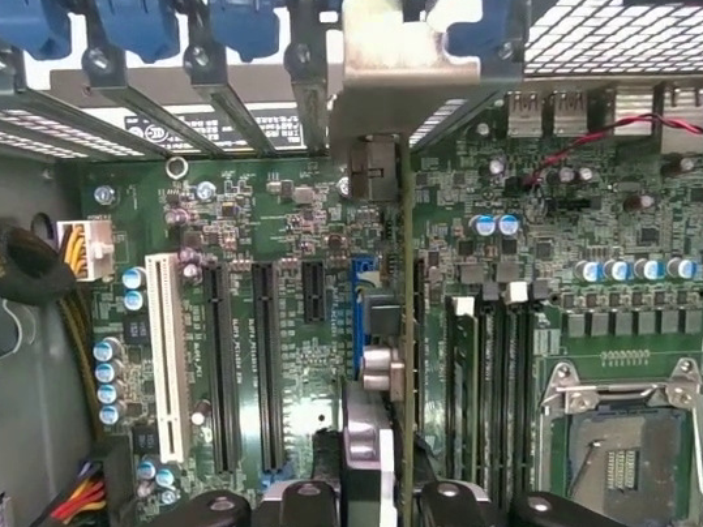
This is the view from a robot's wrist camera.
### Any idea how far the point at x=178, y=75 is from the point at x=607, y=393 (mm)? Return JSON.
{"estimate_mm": 212}

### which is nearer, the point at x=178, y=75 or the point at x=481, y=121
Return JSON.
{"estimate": "point at x=178, y=75"}

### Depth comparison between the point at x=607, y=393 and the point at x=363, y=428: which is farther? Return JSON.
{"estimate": "point at x=607, y=393"}

